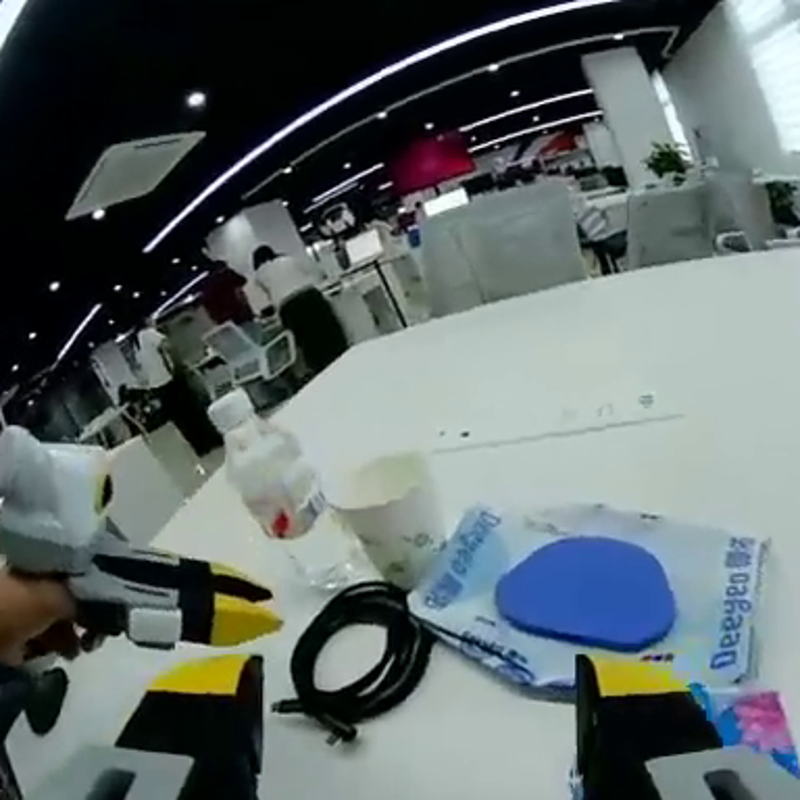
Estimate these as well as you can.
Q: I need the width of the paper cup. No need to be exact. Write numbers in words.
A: six centimetres
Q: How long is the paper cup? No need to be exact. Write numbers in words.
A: nine centimetres
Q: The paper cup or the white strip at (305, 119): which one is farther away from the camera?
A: the white strip
